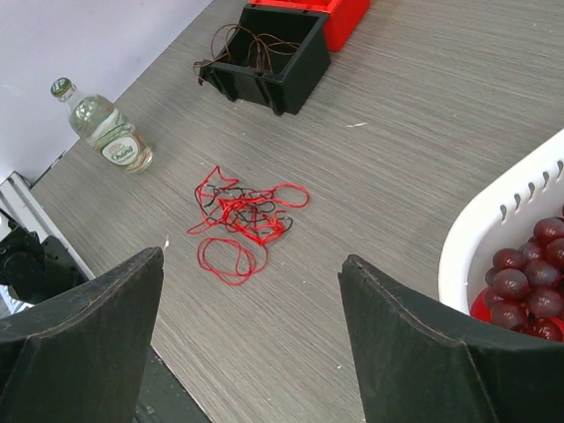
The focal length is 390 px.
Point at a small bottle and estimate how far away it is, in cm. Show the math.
Position in the image: (97, 120)
Opposite edges: (57, 81), (145, 169)
Span in pixels = √((145 - 57)² + (169 - 81)²) = 124 px
Actual span ≈ 16.7 cm
Distance from the camera = focal length × actual span / span in pixels = 390 × 16.7 / 124 = 52.5 cm
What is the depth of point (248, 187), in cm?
51.4
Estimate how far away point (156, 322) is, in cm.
47.3
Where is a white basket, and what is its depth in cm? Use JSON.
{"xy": [498, 219], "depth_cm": 25.3}
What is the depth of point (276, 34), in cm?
57.4
